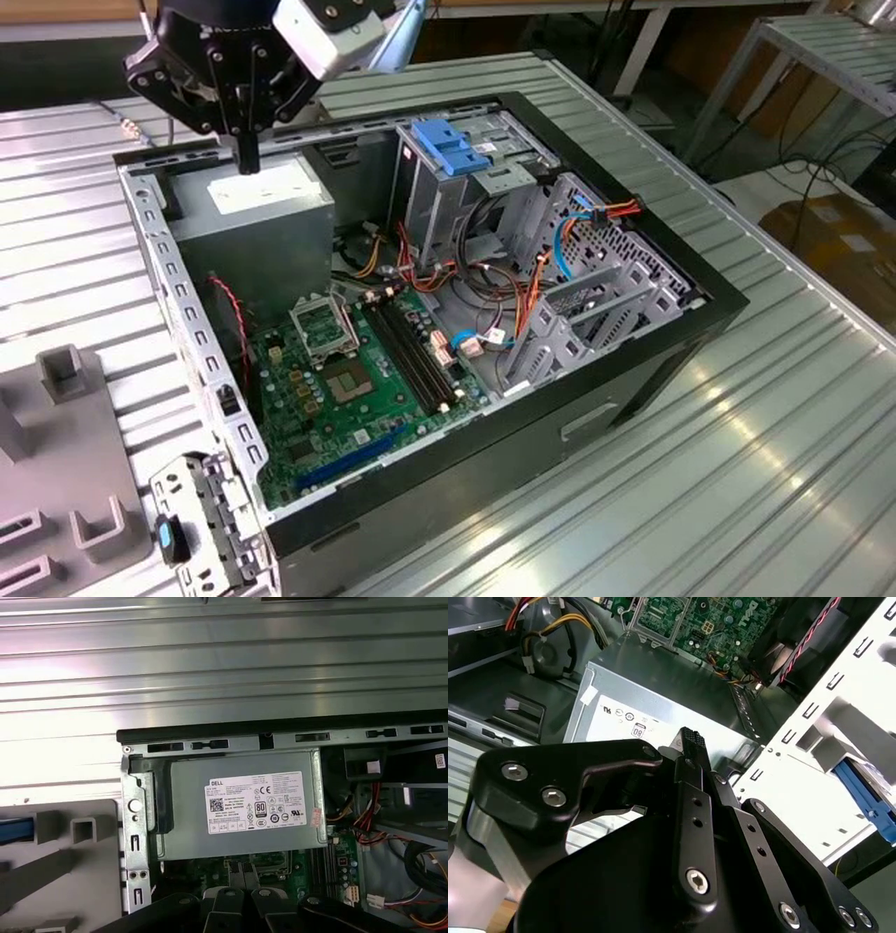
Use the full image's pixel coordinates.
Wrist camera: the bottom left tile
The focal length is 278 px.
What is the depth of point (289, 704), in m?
0.38
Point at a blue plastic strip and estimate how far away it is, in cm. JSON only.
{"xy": [14, 831], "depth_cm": 29.7}
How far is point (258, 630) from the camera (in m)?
0.39
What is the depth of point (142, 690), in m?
0.38
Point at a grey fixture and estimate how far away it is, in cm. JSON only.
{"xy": [71, 866], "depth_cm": 35.8}
